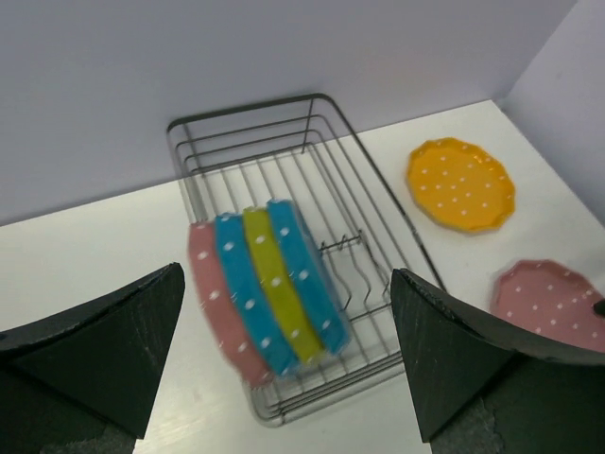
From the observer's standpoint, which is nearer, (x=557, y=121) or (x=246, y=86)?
(x=246, y=86)

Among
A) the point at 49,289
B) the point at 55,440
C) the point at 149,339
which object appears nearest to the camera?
the point at 55,440

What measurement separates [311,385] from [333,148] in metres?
0.394

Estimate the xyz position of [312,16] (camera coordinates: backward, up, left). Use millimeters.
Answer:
(-441, 256, -14)

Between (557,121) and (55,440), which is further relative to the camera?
(557,121)

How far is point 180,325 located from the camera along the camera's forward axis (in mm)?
484

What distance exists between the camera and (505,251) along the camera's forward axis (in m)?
0.604

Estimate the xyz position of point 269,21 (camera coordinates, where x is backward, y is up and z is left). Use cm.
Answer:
(-42.3, 24.0, 3.6)

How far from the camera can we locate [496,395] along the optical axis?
6.9 centimetres

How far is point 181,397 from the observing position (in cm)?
44.4

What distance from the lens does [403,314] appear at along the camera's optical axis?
0.133m

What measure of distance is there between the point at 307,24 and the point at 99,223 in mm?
398

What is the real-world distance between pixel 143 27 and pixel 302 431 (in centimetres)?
48.2

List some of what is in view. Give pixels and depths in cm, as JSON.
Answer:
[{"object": "dish rack", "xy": [244, 108], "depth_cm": 52.1}]

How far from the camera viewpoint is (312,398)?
1.509ft

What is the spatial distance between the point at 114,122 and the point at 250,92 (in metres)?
0.177

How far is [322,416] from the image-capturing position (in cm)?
45.4

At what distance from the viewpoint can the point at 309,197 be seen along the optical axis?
597 mm
